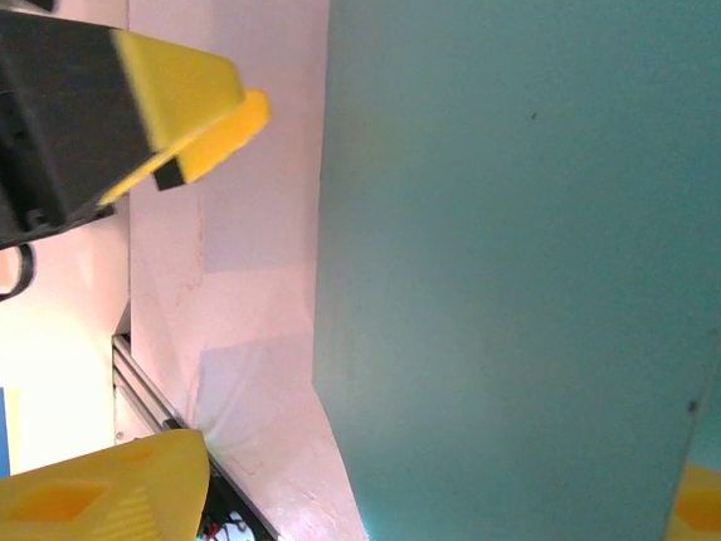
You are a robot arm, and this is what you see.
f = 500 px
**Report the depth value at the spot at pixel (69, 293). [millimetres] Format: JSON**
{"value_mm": 627}

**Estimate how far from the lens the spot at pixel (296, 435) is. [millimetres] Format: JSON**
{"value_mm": 332}

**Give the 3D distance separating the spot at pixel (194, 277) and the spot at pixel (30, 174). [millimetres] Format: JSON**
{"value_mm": 297}

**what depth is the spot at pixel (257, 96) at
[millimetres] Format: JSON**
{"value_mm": 261}

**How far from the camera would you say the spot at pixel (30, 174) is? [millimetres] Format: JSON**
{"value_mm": 153}

